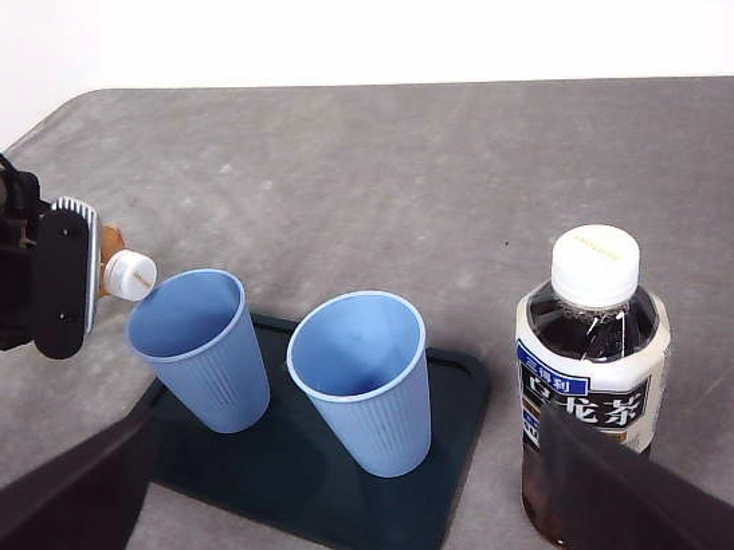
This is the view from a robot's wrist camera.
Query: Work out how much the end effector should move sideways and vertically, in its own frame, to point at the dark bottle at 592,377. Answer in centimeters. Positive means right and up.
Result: (9.4, -4.9)
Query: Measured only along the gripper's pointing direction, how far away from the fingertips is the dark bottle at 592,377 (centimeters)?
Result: 10.2
